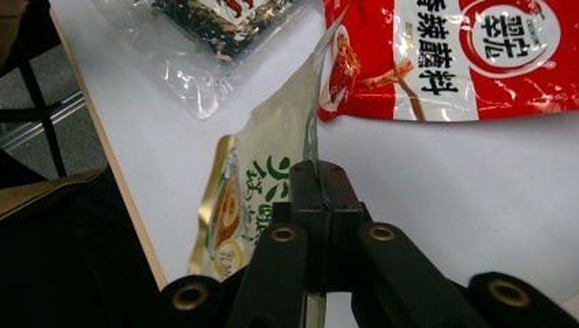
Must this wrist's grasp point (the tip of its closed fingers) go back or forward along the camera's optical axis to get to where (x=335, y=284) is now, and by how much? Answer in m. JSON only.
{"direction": "back", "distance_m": 0.030}

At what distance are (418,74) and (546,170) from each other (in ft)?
0.362

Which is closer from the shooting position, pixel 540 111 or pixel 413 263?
pixel 413 263

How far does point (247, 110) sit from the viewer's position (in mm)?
257

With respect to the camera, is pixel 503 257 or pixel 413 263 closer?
pixel 413 263

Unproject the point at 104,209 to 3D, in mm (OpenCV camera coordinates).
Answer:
(-209, 51, 334)

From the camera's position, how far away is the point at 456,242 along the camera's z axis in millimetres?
194

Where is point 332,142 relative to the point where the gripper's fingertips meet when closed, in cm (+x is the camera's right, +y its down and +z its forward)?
(2.6, -2.6, 12.1)

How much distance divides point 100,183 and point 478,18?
43.6cm

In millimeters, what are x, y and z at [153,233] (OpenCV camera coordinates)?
(-107, 54, 234)

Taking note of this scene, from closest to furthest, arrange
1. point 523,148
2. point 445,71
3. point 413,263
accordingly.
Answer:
1. point 413,263
2. point 523,148
3. point 445,71

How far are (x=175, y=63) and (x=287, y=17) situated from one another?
0.115m

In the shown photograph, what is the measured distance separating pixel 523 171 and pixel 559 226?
0.128ft

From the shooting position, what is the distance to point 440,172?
21.2 cm

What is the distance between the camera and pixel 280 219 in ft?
0.290

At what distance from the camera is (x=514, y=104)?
0.673 feet

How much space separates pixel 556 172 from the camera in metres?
0.199

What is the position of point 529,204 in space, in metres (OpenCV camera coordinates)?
(0.159, 0.026, 0.195)

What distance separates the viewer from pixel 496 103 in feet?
0.689

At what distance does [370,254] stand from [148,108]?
270mm

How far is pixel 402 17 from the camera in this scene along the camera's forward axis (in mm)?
248

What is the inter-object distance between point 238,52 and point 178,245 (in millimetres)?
174

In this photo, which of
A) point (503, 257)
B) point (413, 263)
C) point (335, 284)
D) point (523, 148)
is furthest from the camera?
point (523, 148)

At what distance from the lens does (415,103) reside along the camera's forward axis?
222 millimetres

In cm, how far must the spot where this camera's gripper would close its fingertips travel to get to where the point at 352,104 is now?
13.7

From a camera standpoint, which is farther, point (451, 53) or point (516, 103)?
point (451, 53)

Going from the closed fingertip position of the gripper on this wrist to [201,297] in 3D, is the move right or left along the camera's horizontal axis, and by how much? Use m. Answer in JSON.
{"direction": "left", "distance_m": 0.026}
